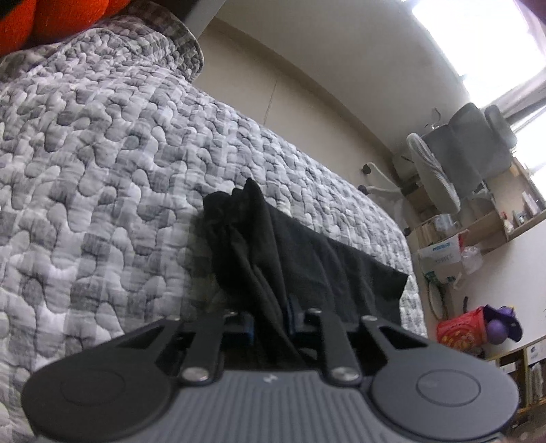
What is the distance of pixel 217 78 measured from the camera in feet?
3.56

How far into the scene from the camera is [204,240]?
182mm

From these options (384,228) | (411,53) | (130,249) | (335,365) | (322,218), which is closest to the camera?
(335,365)

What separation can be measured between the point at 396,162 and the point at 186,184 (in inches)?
91.36

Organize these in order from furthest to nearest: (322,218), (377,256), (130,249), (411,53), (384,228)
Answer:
1. (411,53)
2. (384,228)
3. (377,256)
4. (322,218)
5. (130,249)

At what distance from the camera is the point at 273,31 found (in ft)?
4.56

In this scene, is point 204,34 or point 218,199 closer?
point 218,199

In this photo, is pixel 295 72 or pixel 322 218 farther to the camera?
pixel 295 72

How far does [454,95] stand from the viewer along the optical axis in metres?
1.47

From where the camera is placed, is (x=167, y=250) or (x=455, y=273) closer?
(x=167, y=250)

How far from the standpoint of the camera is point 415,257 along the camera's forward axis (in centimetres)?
159.1

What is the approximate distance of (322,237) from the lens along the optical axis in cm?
22.1

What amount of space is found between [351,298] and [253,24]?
197.3 centimetres

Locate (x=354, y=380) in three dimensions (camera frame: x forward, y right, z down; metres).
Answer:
(0.056, 0.022, 0.036)

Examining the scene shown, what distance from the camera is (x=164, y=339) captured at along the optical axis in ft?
0.24

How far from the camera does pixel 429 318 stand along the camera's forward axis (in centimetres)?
137.0

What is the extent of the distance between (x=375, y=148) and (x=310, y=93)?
2.615ft

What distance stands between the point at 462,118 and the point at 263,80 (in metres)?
1.31

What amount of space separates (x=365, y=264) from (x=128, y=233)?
0.706ft

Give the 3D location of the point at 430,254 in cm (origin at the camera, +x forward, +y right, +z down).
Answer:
(154.7, 113.4, 10.2)

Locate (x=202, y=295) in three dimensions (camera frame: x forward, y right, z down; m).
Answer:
(0.163, -0.044, 0.037)

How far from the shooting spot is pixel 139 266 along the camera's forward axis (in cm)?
14.4

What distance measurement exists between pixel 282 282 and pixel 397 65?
83.34 inches
